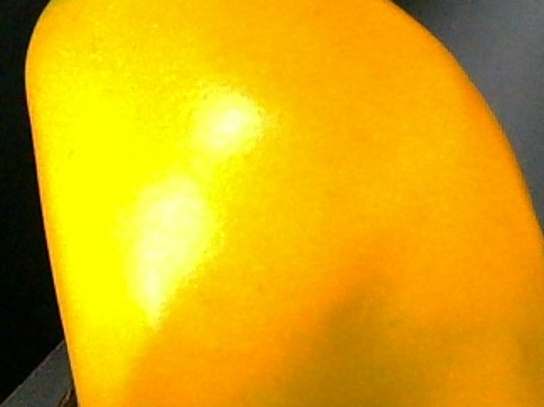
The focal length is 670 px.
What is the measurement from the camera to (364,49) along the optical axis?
0.069 metres

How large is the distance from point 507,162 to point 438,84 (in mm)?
13

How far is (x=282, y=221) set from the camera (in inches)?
2.49

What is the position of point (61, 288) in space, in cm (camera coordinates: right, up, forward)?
(-2.3, -0.9, 7.2)

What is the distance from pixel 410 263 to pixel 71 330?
0.118 ft

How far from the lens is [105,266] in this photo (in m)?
0.066

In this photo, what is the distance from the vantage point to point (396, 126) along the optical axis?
67 millimetres

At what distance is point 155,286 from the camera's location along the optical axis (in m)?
0.064

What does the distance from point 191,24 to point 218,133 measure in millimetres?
12

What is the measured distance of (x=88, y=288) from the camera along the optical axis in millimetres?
68

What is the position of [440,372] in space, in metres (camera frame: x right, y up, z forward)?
(0.016, -0.017, 0.066)

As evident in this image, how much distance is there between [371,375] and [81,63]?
4.4 centimetres

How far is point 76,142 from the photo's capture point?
6.9 centimetres

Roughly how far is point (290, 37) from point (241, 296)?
26mm

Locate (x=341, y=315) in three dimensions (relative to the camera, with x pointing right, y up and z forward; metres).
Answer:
(0.007, -0.011, 0.064)

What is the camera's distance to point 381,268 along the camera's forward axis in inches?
2.54

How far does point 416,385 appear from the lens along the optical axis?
66mm
